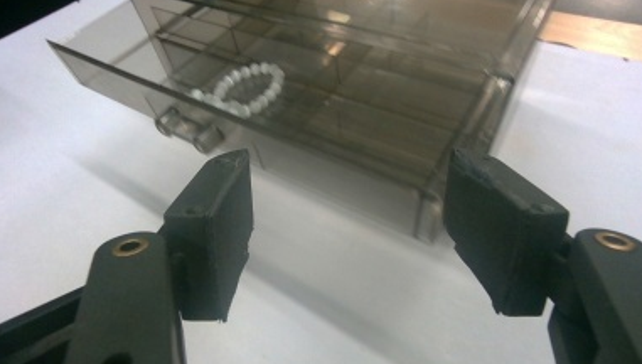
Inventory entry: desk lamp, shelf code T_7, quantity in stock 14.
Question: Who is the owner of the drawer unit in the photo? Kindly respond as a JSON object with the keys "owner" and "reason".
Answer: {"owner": null, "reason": "The owner of the drawer unit cannot be determined from the photo."}

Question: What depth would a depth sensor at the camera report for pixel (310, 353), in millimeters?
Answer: 181 millimetres, roughly.

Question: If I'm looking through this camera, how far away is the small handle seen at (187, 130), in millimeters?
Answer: Approximately 163 millimetres.

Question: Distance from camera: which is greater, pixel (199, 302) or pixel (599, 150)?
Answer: Pixel (599, 150).

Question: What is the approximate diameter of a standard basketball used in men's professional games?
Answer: A standard men's professional basketball is approximately 24 centimetres in diameter.

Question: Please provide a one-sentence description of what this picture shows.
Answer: Two dark gripper fingers are positioned in front of a translucent, smoky-coloured drawer unit on a white surface, with an open drawer holding a loop of white beads.

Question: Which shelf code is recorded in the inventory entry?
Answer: The recorded shelf code is T_7.

